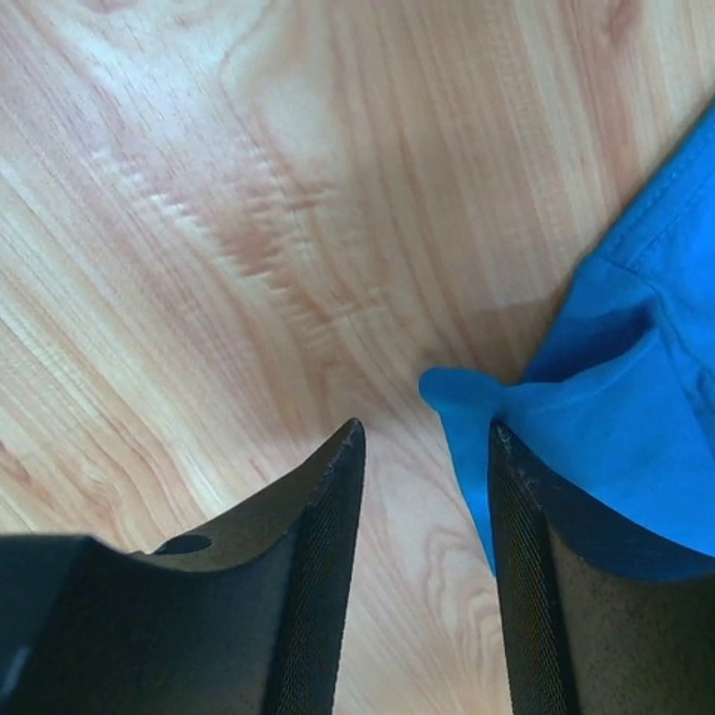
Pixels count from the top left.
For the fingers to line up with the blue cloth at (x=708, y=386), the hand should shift 7.8 centimeters to the right.
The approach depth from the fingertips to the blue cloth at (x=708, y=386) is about 1.7 centimeters.
